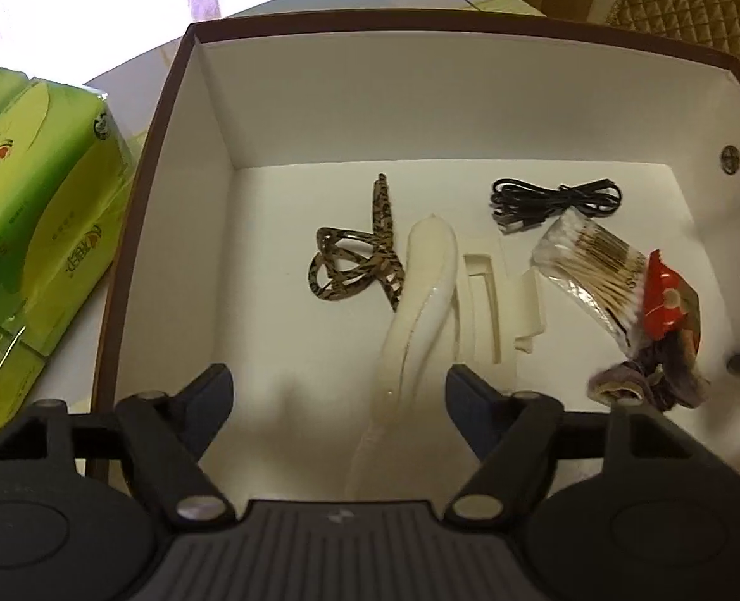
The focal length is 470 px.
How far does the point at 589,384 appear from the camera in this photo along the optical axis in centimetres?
24.8

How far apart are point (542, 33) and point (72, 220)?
278mm

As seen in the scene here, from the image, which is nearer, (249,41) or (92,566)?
(92,566)

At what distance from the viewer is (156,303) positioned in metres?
0.19

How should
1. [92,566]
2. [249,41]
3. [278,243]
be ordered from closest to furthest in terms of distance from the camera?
[92,566], [249,41], [278,243]

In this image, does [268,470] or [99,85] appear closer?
[268,470]

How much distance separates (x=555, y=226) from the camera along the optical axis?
26.6cm

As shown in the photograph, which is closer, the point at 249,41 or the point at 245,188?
the point at 249,41

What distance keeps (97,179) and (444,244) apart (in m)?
0.19

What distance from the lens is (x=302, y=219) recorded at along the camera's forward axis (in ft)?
0.96

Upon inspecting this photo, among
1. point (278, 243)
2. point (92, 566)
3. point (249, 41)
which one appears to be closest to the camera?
point (92, 566)

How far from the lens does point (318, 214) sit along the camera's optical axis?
292 millimetres

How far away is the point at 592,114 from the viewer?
0.27 meters

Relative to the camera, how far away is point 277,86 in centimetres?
24.2

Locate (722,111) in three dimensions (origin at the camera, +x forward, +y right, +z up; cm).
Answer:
(24.0, 24.8, 12.2)

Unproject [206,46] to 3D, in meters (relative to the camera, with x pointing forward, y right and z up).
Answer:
(0.210, -0.085, 0.132)

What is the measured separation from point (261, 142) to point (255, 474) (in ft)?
0.66

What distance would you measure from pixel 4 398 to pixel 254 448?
0.15m

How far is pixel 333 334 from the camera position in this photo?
26.6 cm

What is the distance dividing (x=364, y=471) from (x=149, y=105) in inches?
12.69

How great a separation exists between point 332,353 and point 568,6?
860 millimetres

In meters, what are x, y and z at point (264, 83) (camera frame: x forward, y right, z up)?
(0.239, -0.058, 0.121)

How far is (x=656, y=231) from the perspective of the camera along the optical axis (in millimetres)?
293
